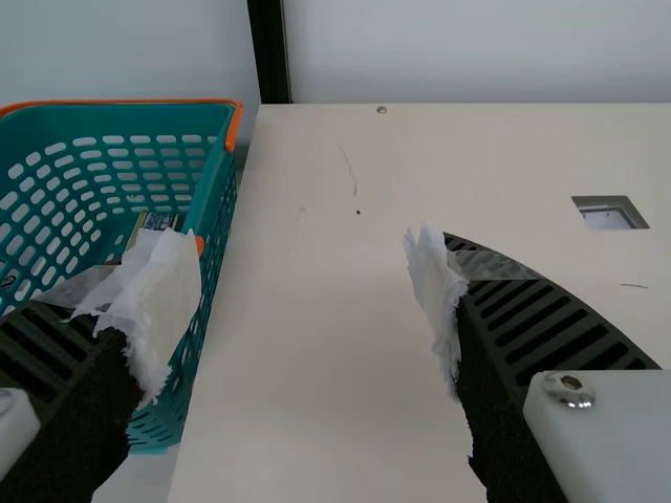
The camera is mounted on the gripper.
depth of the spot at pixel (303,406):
29 cm.
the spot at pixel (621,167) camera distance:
47 cm.
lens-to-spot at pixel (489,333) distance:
8 cm.
